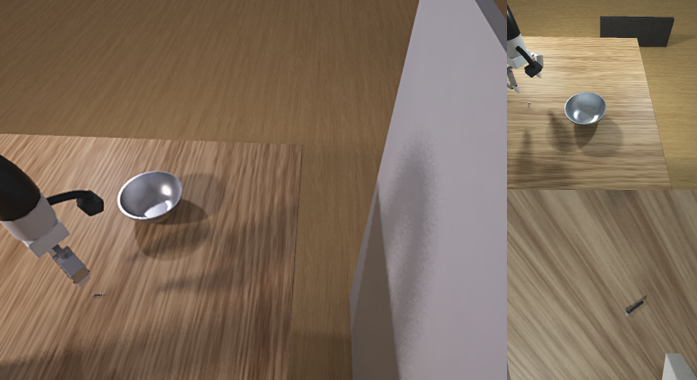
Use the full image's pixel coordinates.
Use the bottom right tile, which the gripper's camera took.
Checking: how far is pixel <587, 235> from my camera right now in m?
0.166 m

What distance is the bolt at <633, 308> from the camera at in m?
0.177 m

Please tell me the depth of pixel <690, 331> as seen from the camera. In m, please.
0.184 m

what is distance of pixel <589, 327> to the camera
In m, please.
0.188 m

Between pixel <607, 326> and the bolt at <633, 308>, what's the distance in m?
0.030 m

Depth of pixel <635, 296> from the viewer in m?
0.178 m

